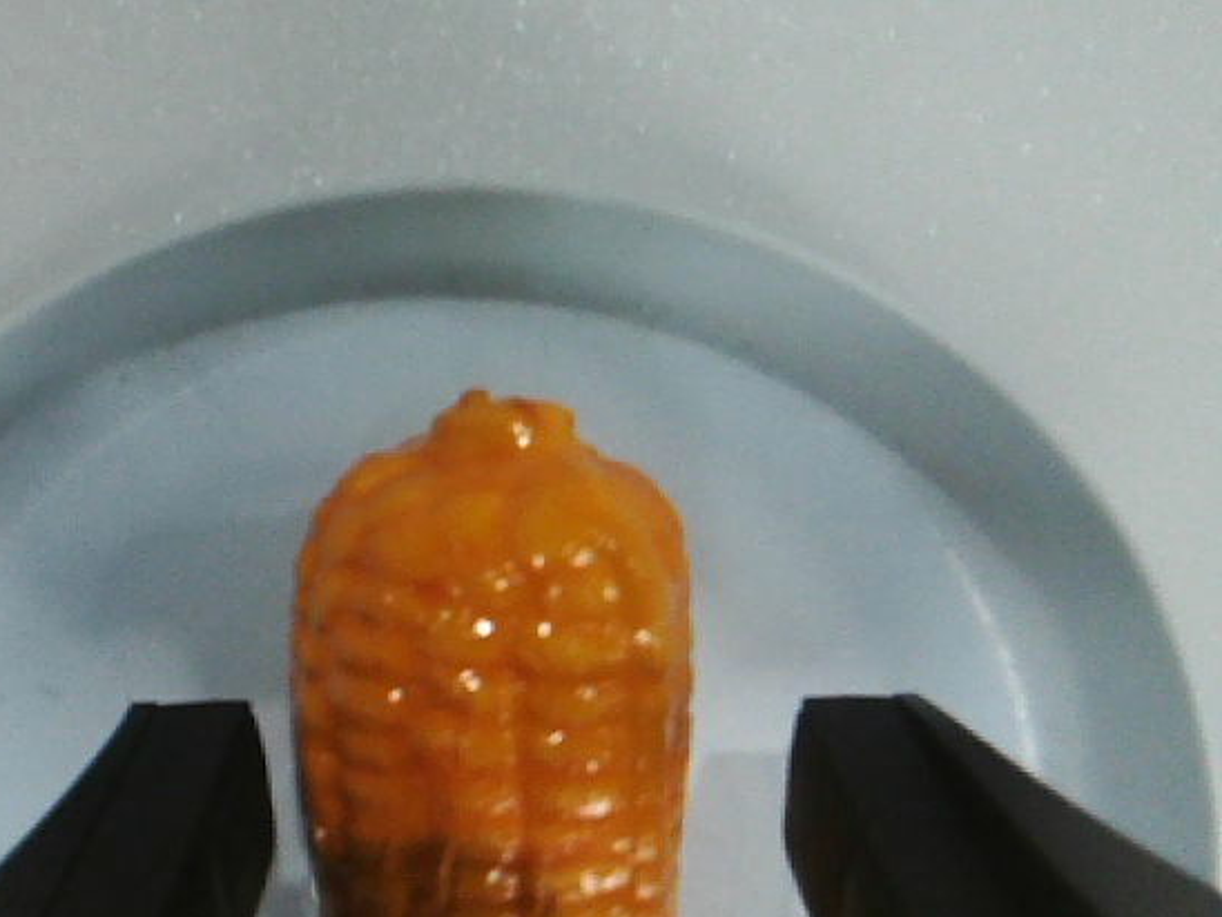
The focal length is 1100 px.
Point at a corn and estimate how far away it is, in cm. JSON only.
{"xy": [491, 636], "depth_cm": 10.4}
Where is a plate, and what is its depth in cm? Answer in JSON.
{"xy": [65, 538], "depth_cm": 14.0}
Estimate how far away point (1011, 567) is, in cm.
14.9
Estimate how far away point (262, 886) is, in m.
0.111
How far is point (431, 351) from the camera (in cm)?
14.0
